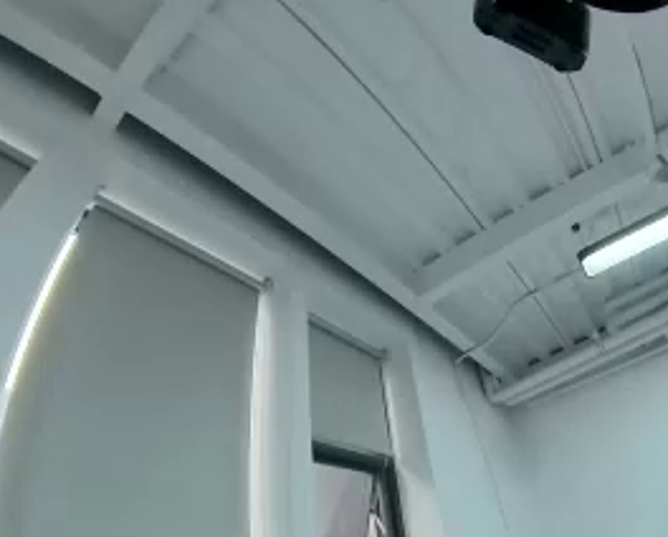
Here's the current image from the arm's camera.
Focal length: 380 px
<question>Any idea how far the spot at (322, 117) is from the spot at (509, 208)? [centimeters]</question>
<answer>95.4 centimeters</answer>
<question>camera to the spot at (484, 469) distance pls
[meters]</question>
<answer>1.772 meters</answer>
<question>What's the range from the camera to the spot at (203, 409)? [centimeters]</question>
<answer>116.4 centimeters</answer>
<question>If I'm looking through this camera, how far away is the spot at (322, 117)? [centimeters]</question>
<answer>151.9 centimeters</answer>
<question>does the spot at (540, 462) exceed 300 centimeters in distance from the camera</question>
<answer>No</answer>
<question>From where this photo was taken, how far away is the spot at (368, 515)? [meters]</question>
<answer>1.506 meters</answer>
